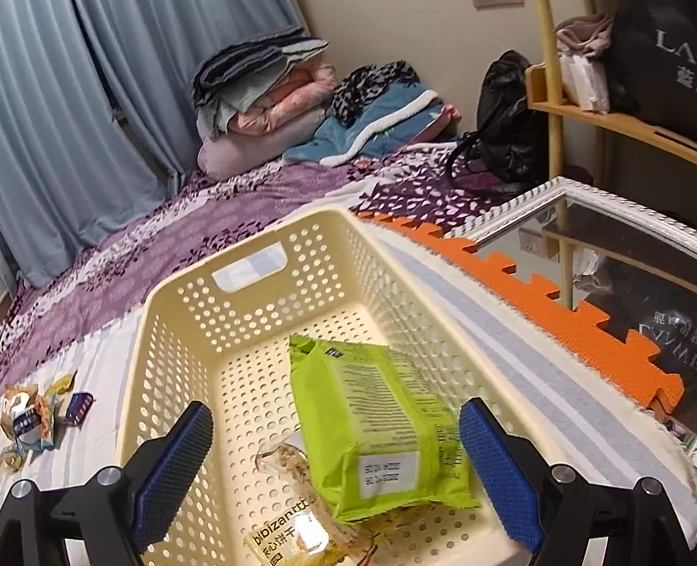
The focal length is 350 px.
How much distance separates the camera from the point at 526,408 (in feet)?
0.37

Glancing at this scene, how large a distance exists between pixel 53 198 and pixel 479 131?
1.71 meters

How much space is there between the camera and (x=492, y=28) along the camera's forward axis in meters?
0.72

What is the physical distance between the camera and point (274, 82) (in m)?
1.15

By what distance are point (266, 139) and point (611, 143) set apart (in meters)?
1.18

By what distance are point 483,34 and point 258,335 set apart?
39.75 inches

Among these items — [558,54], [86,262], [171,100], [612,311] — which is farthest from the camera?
[171,100]

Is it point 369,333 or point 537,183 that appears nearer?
point 369,333

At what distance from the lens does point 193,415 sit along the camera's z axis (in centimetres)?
9.8

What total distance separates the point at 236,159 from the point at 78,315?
2.748ft

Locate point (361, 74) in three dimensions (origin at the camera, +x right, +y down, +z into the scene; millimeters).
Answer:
(55, -774, 1118)

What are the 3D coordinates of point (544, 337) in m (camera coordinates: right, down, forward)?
(0.165, 0.042, 0.255)

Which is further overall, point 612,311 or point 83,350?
point 83,350

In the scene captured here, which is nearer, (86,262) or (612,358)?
(612,358)

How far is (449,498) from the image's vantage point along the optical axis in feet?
0.48

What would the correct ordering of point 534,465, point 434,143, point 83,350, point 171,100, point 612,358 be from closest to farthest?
point 534,465, point 612,358, point 83,350, point 434,143, point 171,100

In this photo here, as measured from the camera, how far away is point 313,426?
0.573ft

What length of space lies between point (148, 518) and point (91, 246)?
1722 millimetres

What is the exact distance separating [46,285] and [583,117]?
75.91 inches

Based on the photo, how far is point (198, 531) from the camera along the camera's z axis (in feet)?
0.52

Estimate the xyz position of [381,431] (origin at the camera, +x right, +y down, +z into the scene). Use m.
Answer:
(0.016, 0.068, 0.149)

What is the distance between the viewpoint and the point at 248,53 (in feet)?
3.46

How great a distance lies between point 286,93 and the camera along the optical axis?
1213 mm
